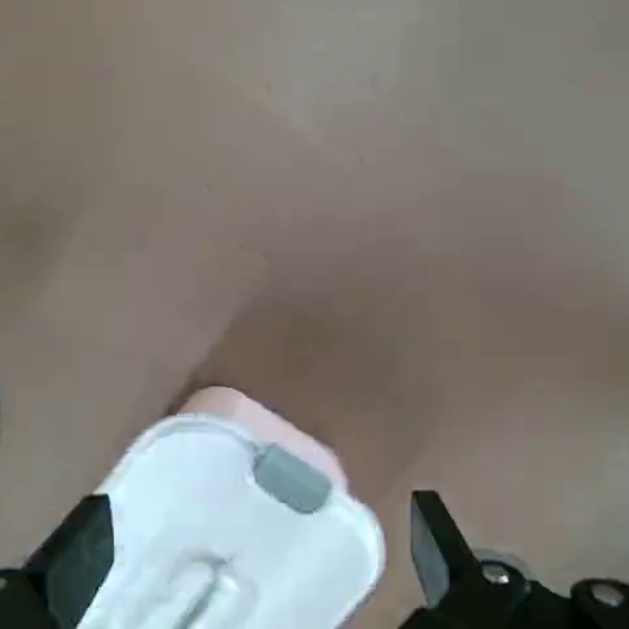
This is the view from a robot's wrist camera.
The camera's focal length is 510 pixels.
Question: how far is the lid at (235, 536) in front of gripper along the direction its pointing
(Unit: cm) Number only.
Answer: 24.1

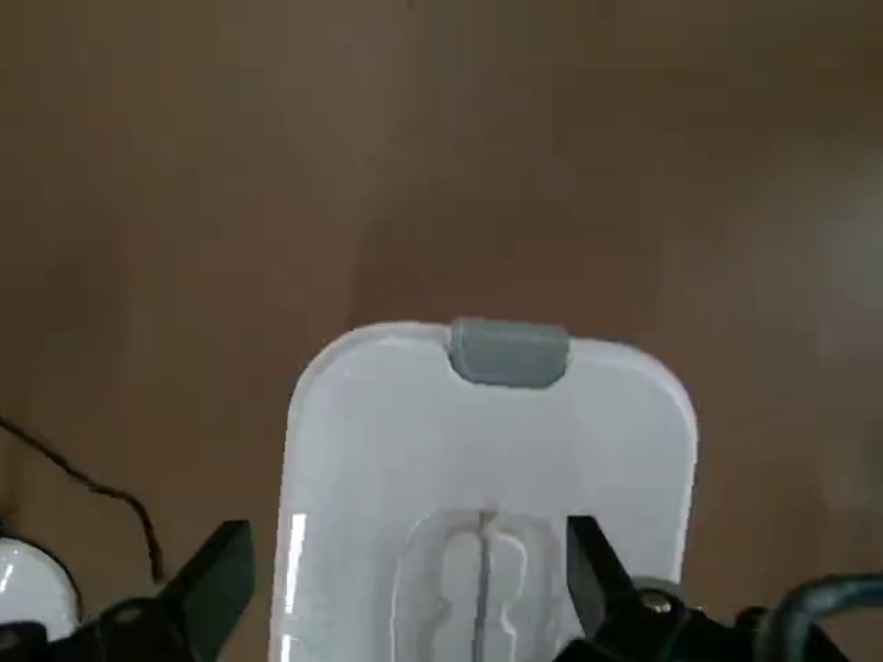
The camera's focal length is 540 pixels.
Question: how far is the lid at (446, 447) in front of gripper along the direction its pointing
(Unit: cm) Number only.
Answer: 14.1

